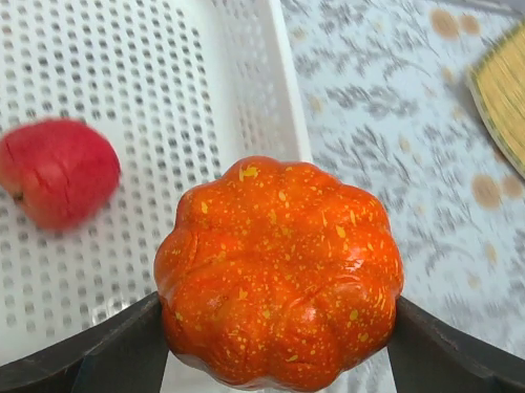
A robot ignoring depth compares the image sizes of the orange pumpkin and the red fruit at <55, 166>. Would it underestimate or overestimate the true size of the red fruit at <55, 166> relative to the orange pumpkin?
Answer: Underestimate
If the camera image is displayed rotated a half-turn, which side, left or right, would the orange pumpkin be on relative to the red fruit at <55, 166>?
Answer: Left
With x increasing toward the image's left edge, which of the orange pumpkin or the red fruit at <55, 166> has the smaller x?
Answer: The orange pumpkin
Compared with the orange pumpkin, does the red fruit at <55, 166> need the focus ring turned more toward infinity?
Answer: Yes
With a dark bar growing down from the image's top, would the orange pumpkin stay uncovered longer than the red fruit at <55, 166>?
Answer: Yes
